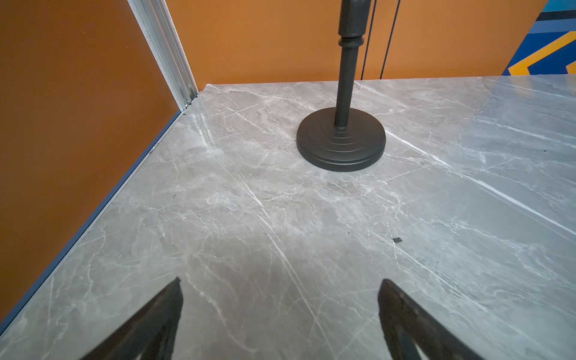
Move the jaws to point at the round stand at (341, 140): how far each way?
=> 0.072m right / 0.015m up.
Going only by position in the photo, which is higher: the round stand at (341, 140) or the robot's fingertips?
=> The round stand at (341, 140).
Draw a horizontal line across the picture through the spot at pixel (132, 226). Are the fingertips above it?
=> No.
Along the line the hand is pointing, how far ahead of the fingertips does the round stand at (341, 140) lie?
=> Around 0.173m.
